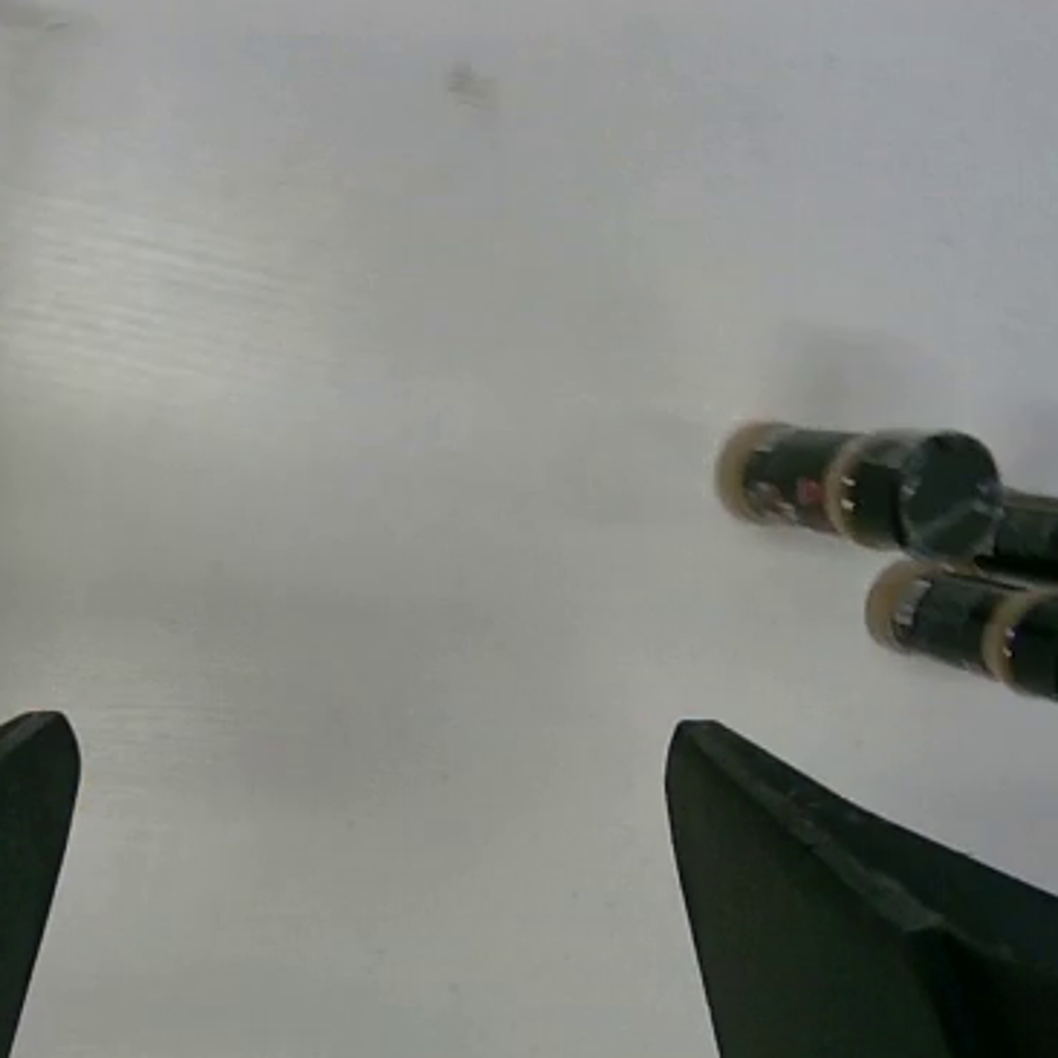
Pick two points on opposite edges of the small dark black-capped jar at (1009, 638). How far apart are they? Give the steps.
Actual size ≈ 3.3 cm
Edge pixels: (1001, 680), (1020, 586)
Size in pixels = sqrt((1020 - 1001)^2 + (680 - 586)^2) = 96 px
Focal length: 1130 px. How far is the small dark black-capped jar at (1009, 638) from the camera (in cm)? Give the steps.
Depth = focal length * actual size / size in pixels = 1130 * 3.3 / 96 = 38.8 cm
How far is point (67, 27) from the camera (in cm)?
34.7
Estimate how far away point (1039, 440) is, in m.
0.47
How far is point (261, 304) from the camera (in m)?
0.38
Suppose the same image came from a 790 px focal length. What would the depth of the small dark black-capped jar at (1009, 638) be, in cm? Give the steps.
Depth = focal length * actual size / size in pixels = 790 * 3.3 / 96 = 27.2 cm
